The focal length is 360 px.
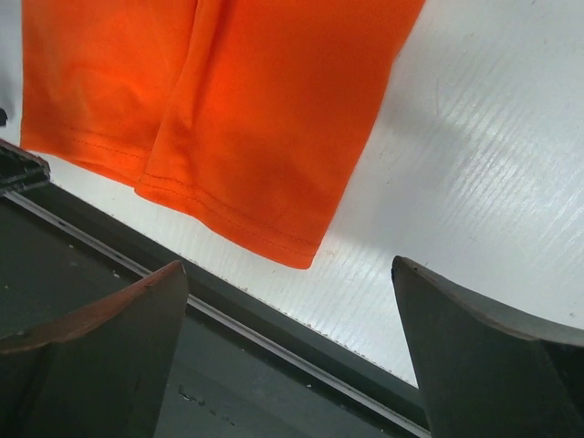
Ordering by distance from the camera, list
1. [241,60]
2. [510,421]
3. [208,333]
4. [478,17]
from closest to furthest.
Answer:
[510,421] < [478,17] < [241,60] < [208,333]

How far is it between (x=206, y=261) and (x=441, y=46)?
17.2 centimetres

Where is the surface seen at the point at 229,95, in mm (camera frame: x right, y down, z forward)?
(-33, -65, 183)

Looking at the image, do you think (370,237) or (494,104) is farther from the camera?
(370,237)

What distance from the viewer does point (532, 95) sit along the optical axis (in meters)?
0.156

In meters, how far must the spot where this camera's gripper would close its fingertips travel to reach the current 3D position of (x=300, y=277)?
0.064

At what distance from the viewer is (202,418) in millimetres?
256

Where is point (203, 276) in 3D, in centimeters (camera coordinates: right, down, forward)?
(-5.9, 3.6, 23.0)

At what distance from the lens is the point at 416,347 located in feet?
0.405

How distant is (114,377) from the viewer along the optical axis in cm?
8.9

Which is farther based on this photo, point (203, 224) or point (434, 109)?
point (203, 224)

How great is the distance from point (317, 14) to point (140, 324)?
149mm

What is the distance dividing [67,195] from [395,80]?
0.218 meters

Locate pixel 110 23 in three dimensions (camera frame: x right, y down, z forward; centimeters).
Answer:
(-9.6, -10.4, 18.7)

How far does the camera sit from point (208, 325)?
0.238 metres

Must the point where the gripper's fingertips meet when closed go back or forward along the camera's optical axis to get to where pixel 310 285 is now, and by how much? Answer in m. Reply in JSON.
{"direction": "forward", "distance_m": 0.061}

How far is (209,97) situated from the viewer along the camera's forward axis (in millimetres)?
186

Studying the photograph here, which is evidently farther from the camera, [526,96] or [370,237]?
[370,237]

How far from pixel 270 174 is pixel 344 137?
0.043 meters

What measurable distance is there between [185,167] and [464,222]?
0.487 ft

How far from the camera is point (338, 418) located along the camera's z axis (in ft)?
0.752

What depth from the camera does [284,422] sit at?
0.240 metres

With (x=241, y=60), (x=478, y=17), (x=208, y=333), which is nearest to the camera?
(x=478, y=17)

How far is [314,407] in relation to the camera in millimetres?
232

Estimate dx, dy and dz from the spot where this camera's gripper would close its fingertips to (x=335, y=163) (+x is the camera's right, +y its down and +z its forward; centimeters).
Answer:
(2.3, -4.7, 3.3)

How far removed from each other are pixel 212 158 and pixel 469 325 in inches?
5.89

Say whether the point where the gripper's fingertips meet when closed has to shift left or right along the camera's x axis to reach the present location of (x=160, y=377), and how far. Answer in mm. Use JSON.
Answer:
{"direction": "left", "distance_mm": 43}
